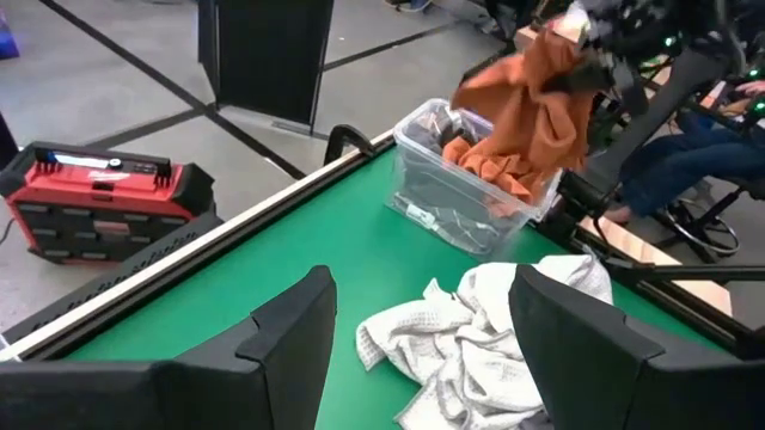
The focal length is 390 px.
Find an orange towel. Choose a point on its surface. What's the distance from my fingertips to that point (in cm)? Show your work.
Where the fingertips would meet: pixel (422, 286), depth ≈ 11.0 cm
Orange towel: pixel (534, 143), depth ≈ 52.7 cm
Ahead = object depth - fingertip depth = 52.7 - 11.0 = 41.7 cm
Right of the fingertips ≈ 19.3 cm
Down from the fingertips ≈ -12.1 cm
Straight-line distance = √(ahead² + right² + down²) = √(41.7² + 19.3² + (-12.1)²) = 47.5 cm
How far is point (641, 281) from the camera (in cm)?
71.7
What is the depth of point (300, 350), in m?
0.073
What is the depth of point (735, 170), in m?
1.885
